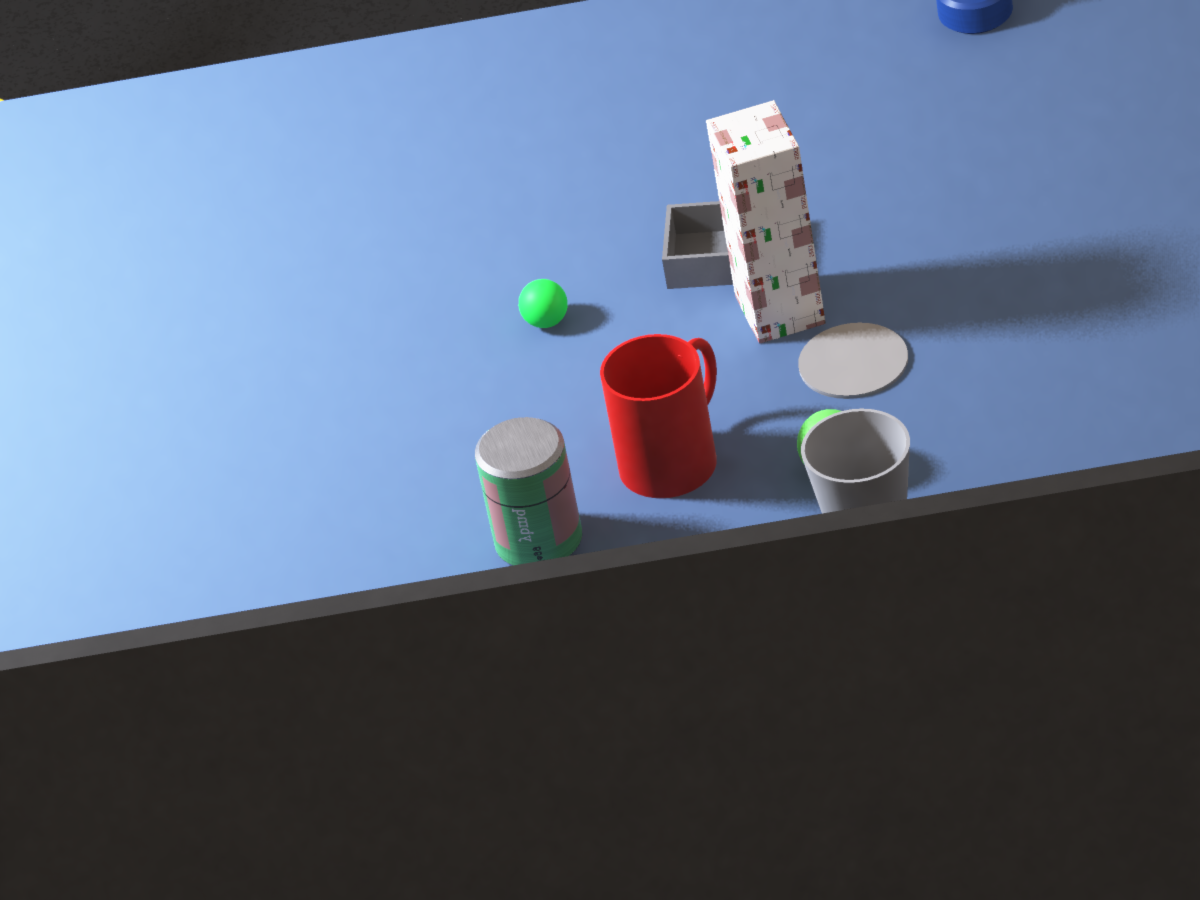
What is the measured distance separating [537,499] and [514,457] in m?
0.039

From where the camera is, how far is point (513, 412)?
4097 mm

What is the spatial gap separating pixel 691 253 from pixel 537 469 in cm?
41.3

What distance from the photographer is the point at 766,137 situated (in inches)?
157.80

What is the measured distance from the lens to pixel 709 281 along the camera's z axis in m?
4.181

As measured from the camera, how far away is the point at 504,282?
166.53 inches

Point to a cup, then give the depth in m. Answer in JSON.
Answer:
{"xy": [857, 459], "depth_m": 3.915}

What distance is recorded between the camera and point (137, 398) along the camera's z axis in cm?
418.5

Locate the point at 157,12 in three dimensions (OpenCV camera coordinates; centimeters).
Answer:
(-56.5, -55.9, 608.7)

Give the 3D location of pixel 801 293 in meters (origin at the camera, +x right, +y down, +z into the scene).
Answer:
(0.173, -0.134, 4.094)

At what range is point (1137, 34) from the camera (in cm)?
436.3

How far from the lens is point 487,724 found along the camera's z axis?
3536 mm

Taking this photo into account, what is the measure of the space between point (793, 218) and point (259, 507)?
51.6 cm

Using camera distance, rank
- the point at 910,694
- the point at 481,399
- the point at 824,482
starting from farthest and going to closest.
the point at 481,399, the point at 824,482, the point at 910,694

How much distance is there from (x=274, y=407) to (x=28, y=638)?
1.066ft

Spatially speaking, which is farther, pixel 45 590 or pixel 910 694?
pixel 45 590

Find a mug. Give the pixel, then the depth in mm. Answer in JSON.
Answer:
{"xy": [661, 413], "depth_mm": 3926}

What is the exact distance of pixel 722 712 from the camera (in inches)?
139.75

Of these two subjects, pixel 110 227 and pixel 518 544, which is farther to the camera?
pixel 110 227
